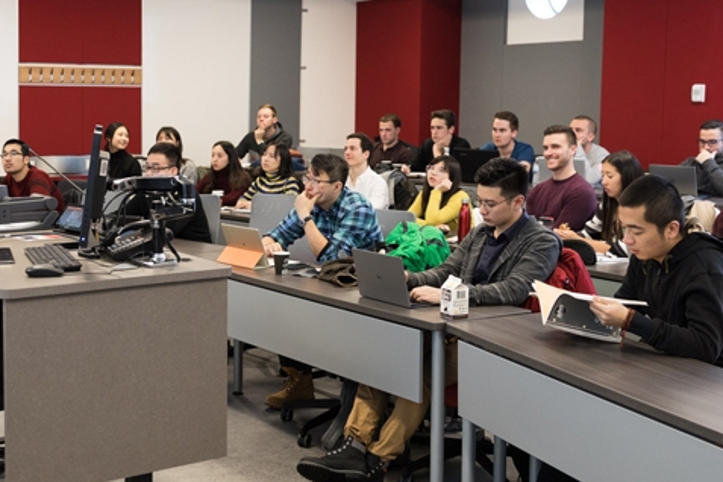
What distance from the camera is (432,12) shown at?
11.7 meters

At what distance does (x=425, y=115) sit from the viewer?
11.7 meters

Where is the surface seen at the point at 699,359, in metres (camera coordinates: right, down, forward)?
(1.02, 0.36, 3.19)

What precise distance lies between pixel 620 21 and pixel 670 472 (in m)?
7.34

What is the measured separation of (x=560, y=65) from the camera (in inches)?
421

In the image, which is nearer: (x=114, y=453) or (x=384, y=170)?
(x=114, y=453)

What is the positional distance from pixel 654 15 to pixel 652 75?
51 cm

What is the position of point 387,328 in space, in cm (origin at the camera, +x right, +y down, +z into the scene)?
(9, 32, 387)

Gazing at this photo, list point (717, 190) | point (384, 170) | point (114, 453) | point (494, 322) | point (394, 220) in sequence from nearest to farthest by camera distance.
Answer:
point (114, 453)
point (494, 322)
point (394, 220)
point (717, 190)
point (384, 170)

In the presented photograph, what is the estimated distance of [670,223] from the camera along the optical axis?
10.7 ft

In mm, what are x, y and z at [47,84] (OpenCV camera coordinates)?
(-3203, -1601, 10394)

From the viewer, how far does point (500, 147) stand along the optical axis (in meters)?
8.18

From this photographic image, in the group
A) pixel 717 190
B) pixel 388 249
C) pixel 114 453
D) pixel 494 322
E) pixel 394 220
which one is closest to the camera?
pixel 114 453

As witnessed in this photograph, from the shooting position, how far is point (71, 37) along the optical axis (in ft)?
34.5

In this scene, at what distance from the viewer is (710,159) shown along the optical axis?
8033 millimetres

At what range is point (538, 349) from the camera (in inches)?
131

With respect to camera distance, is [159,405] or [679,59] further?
[679,59]

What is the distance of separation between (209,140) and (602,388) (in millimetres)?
8989

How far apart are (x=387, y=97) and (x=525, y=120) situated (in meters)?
1.78

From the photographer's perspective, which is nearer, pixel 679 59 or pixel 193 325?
pixel 193 325

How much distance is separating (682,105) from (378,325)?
5.86 metres

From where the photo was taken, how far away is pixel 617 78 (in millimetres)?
9473

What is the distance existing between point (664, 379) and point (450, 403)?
1.19 m
